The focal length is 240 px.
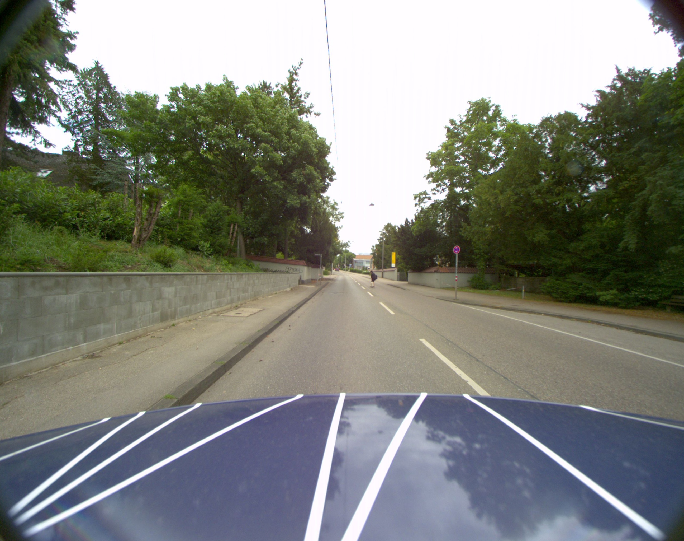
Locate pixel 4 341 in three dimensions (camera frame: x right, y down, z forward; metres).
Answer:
(-3.91, 0.78, 2.77)

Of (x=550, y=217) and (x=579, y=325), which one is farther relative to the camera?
(x=550, y=217)

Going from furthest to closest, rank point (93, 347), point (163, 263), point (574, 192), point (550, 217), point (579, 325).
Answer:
point (550, 217) > point (574, 192) > point (579, 325) > point (163, 263) > point (93, 347)

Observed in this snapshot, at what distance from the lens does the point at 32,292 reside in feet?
9.85

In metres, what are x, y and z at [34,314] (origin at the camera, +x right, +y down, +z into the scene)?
(-3.91, 0.52, 3.04)

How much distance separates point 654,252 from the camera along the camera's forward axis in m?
10.4

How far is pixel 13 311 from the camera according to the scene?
9.31 ft

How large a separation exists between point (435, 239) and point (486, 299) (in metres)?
11.1

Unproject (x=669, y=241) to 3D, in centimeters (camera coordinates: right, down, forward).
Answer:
(1257, -121, 924)

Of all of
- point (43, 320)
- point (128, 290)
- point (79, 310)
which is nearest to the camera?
point (43, 320)

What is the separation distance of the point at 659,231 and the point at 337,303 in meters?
13.9

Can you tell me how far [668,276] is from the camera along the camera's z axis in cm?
960

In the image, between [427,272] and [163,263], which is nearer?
[163,263]

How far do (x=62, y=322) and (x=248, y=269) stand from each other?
12219mm

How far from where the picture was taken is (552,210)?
13.0 meters

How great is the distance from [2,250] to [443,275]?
23.6 metres

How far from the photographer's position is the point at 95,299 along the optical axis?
149 inches

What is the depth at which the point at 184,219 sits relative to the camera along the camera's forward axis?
9804 mm

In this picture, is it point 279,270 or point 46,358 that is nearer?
point 46,358

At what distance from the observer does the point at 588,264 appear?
11601 mm

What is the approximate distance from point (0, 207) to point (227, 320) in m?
5.18

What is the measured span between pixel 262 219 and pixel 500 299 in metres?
16.4

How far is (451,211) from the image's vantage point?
2248 centimetres
